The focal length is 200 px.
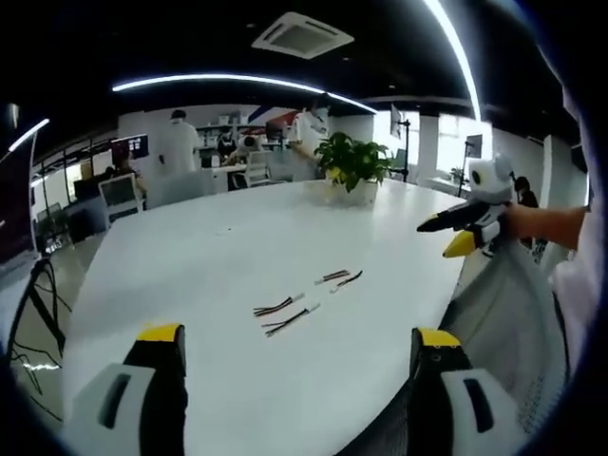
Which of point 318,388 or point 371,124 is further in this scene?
point 371,124

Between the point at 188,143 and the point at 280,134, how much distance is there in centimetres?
253.2

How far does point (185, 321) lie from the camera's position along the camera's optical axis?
264 millimetres

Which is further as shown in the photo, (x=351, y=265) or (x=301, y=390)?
(x=351, y=265)

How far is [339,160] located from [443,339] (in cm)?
82.4

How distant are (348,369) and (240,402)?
0.448 feet

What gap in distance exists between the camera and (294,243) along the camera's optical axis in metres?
0.532

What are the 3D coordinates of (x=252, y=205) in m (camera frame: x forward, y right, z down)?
(0.874, -0.228, -0.136)

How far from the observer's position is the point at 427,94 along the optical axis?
3205mm

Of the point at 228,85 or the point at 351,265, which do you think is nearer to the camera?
the point at 351,265

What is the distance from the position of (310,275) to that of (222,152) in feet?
15.319

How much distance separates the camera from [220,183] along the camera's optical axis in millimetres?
2859

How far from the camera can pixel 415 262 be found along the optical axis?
17.14 inches

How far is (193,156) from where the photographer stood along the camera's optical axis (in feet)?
7.352

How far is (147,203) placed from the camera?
0.912 meters

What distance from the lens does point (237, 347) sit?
0.235 meters

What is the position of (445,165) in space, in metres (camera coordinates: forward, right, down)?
(3.993, 3.666, -1.816)
